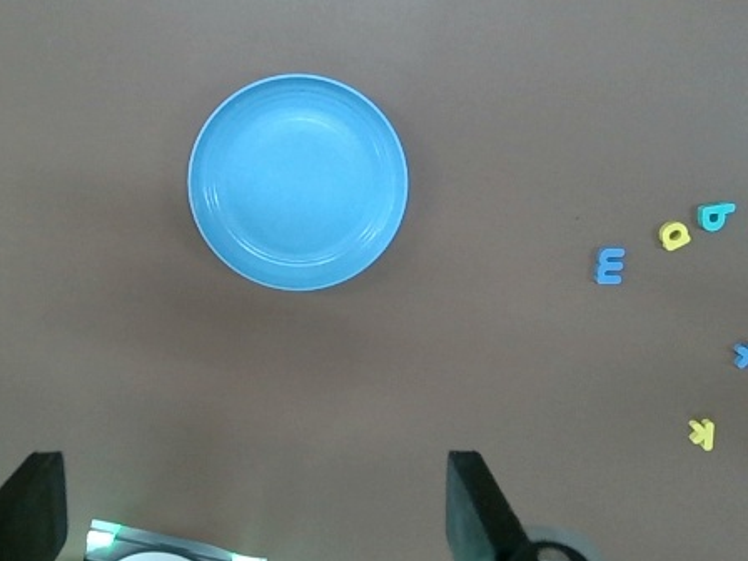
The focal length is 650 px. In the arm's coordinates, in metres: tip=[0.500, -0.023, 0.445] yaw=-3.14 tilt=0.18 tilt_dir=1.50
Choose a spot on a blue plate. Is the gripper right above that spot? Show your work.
Blue plate: pixel (299, 176)
Going straight down, the gripper lands at: (293, 160)
Error right in the image ≈ 0.005 m
Error up in the image ≈ -0.014 m
Image right, in the arm's axes = (cos(yaw), sin(yaw)) = (cos(-3.14), sin(-3.14)) = (-1.000, -0.002)
Image up, in the arm's axes = (-sin(yaw), cos(yaw)) = (0.002, -1.000)
Move = error right × image right + error up × image up = 0.005 × (-1.000, -0.002) + (-0.014) × (0.002, -1.000) = (-0.005, 0.014) m
Target = tip + move = (0.500, -0.023) + (-0.005, 0.014) = (0.495, -0.009) m
Distance to move = √((-0.005)² + 0.014²) = 0.015 m
Lined up (within 0.02 m)? 0.015 < 0.02, so yes
